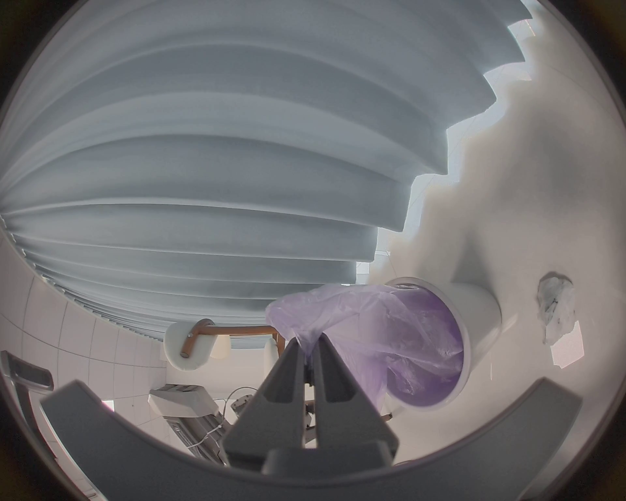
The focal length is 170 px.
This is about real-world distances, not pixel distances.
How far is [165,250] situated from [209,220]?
0.176 metres

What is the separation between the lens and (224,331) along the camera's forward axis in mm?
497

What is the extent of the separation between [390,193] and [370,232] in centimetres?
19.0

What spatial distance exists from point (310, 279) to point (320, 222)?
0.267 meters

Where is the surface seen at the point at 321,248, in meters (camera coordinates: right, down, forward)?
(0.032, -0.005, 0.562)

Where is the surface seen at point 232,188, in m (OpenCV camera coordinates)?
(-0.168, -0.129, 0.326)

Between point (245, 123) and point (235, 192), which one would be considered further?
point (235, 192)

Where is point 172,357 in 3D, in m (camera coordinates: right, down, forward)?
(-0.399, 0.306, 0.344)

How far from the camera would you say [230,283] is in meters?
0.717

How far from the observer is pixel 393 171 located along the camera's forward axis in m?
0.421

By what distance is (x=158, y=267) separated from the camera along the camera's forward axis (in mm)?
511

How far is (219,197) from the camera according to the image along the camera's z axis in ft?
1.052

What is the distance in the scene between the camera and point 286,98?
0.194 meters

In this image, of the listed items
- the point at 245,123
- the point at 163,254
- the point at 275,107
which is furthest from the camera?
the point at 163,254

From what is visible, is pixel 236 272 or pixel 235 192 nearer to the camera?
pixel 235 192

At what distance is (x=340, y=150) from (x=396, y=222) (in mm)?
274

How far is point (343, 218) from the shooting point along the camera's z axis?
42.2 cm

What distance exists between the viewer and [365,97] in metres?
0.224

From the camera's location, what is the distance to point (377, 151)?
35.7 centimetres

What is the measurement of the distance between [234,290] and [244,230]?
388 millimetres

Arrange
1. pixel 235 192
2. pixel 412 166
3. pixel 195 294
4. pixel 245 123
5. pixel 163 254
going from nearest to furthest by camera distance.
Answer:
pixel 245 123 < pixel 235 192 < pixel 412 166 < pixel 163 254 < pixel 195 294

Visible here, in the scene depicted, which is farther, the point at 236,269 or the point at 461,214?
the point at 236,269

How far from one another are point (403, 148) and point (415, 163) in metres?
0.096
